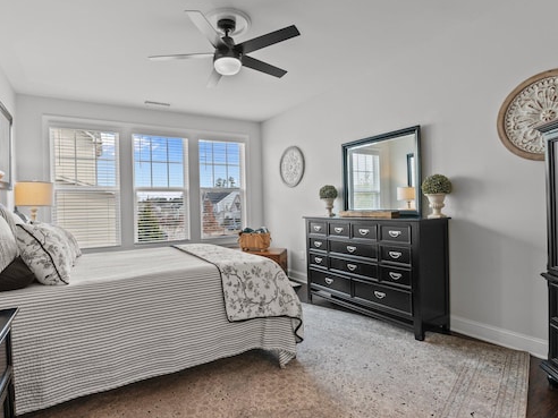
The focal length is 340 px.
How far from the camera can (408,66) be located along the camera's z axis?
10.9 feet

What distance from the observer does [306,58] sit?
3.30 meters

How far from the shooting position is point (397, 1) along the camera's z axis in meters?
2.46

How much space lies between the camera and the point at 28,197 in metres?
3.26

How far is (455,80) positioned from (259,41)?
1754mm

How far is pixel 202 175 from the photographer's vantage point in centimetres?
518

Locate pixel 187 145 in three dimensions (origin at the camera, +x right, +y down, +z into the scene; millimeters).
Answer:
(-1383, -955, 5023)

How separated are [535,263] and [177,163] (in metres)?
4.25

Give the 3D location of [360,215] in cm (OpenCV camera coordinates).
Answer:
(78, 7, 341)

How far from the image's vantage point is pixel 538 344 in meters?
2.57

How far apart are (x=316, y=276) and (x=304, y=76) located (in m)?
2.21

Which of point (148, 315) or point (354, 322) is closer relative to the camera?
point (148, 315)

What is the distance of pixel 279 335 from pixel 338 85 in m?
3.00

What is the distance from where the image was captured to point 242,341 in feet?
7.48

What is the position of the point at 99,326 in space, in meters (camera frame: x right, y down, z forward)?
(-0.98, 0.64, 1.78)

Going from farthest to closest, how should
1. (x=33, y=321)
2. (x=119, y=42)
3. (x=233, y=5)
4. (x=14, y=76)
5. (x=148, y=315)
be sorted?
(x=14, y=76)
(x=119, y=42)
(x=233, y=5)
(x=148, y=315)
(x=33, y=321)

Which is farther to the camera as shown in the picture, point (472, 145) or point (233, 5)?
point (472, 145)

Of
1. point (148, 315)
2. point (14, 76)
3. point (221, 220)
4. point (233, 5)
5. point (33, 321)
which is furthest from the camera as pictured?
point (221, 220)

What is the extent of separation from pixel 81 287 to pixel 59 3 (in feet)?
6.37

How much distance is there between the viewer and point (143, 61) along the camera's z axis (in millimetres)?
3165

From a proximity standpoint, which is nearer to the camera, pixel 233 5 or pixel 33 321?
pixel 33 321

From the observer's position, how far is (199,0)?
2.28 meters

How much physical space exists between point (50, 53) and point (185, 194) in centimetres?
252
